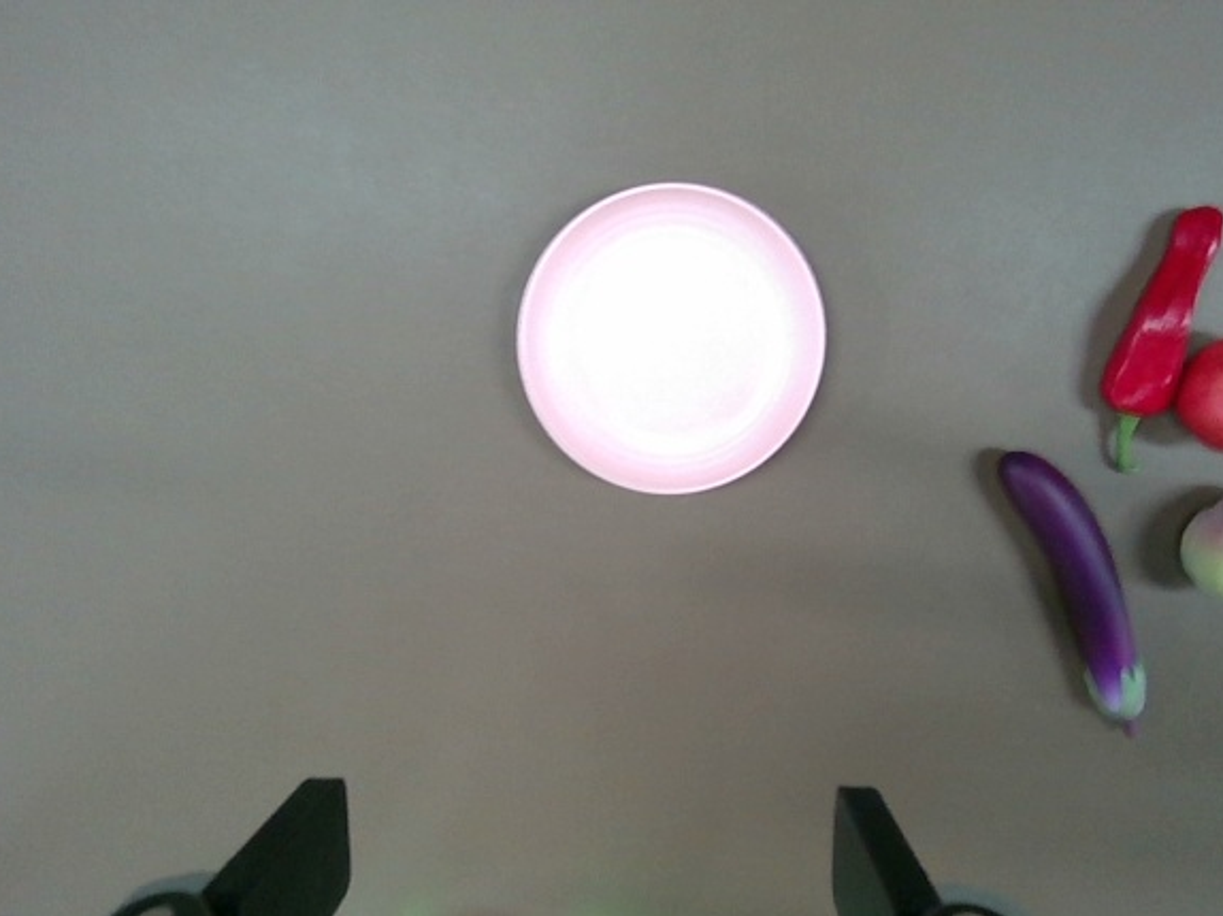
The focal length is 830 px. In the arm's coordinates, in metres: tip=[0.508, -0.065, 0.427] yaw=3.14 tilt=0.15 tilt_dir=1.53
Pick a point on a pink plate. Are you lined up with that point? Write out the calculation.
Pink plate: pixel (674, 339)
Where the gripper would land: (631, 471)
Error right in the picture ≈ 0.030 m
Error up in the picture ≈ 0.086 m
Picture right, in the arm's axes = (cos(yaw), sin(yaw)) = (cos(3.14), sin(3.14)) = (-1.000, 0.002)
Picture up, in the arm's axes = (-sin(yaw), cos(yaw)) = (-0.002, -1.000)
Move = error right × picture right + error up × picture up = 0.030 × (-1.000, 0.002) + 0.086 × (-0.002, -1.000) = (-0.030, -0.086) m
Target = tip + move = (0.508, -0.065) + (-0.030, -0.086) = (0.478, -0.151) m
Distance to move = √((-0.030)² + (-0.086)²) = 0.091 m
Lined up (within 0.02 m)? 0.091 ≥ 0.02, so no
